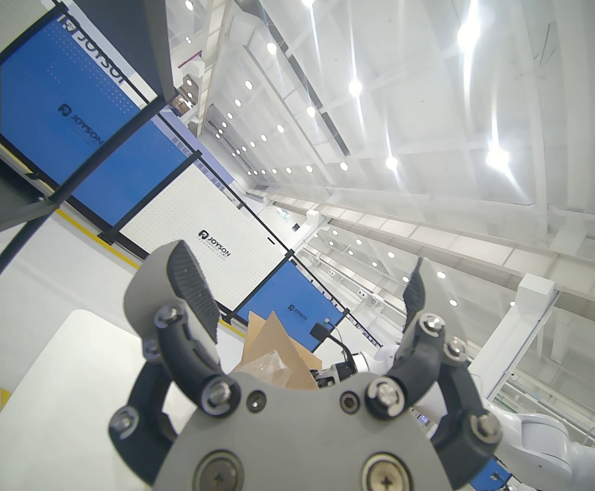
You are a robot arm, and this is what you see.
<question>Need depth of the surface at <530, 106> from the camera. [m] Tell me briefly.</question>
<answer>The surface at <530, 106> appears at a camera distance of 4.485 m.</answer>
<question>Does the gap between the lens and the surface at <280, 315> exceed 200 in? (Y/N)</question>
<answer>N</answer>
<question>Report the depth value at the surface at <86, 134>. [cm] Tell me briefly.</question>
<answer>The distance from the camera to the surface at <86, 134> is 169.8 cm.</answer>
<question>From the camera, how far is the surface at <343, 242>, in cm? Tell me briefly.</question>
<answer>Seen from the camera, the surface at <343, 242> lies at a depth of 1170.0 cm.</answer>
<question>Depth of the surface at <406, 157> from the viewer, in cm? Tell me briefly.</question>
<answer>The surface at <406, 157> appears at a camera distance of 791.2 cm.</answer>
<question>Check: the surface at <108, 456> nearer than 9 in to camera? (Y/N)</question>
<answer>N</answer>
